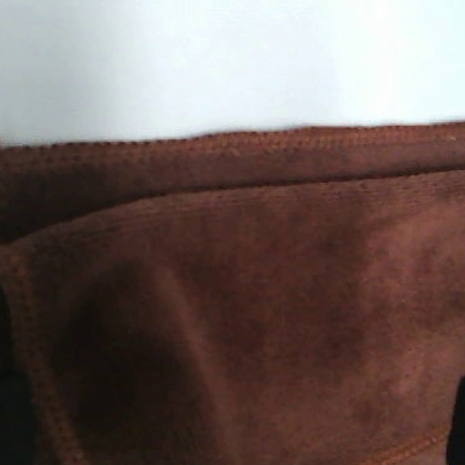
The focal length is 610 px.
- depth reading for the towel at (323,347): 17.0 cm
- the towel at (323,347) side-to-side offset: 2.2 cm to the right
